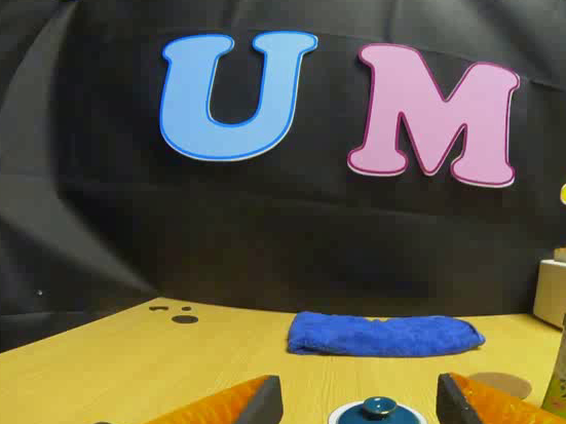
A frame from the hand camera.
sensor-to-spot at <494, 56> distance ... 56.6 cm.
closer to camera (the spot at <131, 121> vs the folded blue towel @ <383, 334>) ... The folded blue towel @ <383, 334>.
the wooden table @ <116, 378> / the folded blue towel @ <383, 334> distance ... 42.9 cm.
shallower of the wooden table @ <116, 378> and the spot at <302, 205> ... The wooden table @ <116, 378>.
